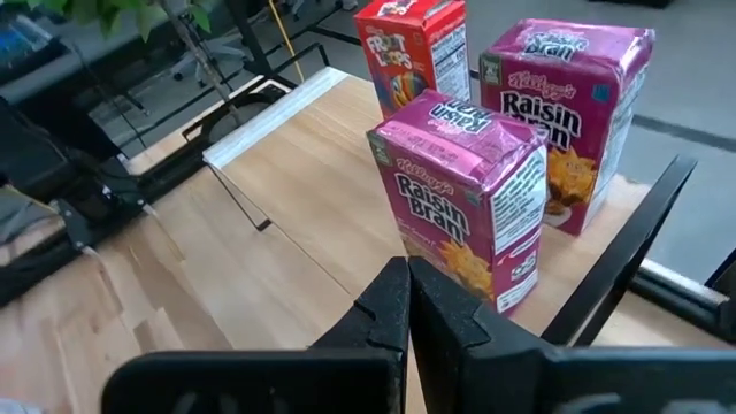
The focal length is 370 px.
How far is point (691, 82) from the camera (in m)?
1.687
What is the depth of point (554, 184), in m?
0.230
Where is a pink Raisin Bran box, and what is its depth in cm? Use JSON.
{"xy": [461, 155], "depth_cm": 14.9}
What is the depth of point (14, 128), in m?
0.502
